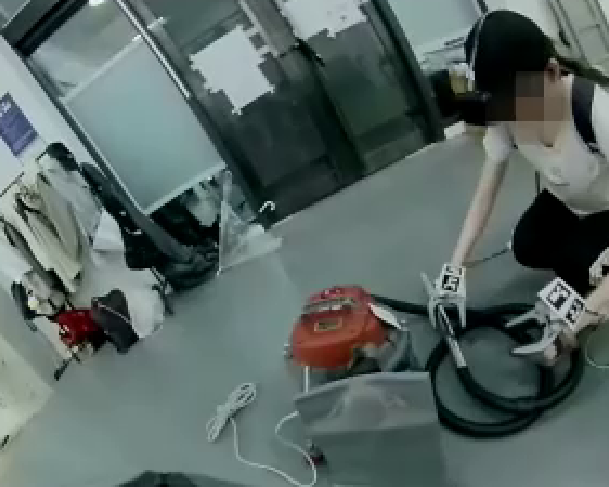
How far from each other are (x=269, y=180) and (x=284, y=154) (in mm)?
246

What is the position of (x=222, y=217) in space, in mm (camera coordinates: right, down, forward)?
(-592, -204, 2422)

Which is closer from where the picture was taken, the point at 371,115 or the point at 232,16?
the point at 232,16

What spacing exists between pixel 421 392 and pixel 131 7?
3016 millimetres

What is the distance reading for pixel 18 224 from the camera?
1802 millimetres

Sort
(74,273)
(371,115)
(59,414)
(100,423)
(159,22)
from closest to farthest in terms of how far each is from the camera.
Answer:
(100,423), (59,414), (74,273), (159,22), (371,115)

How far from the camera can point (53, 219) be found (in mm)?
1778

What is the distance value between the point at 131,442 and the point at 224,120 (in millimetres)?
2404

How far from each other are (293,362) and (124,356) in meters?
1.711

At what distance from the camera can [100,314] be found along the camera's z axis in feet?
6.309

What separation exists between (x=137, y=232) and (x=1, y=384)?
225.6cm

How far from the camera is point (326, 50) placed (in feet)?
8.675

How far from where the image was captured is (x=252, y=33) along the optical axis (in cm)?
246.7

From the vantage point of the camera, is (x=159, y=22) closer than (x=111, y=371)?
No

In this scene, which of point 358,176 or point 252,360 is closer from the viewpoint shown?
point 252,360

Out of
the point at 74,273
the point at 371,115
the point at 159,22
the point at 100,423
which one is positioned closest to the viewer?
the point at 100,423

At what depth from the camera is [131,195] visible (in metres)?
2.611

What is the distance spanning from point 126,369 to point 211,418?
0.961 meters

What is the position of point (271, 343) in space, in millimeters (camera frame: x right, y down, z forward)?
(-135, 464, 1518)

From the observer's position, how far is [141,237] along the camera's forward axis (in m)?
2.187

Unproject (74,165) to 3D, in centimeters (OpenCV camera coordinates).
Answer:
(-154.0, -63.4, 193.0)

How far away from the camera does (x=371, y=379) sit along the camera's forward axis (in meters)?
0.631

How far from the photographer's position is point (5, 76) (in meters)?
1.732
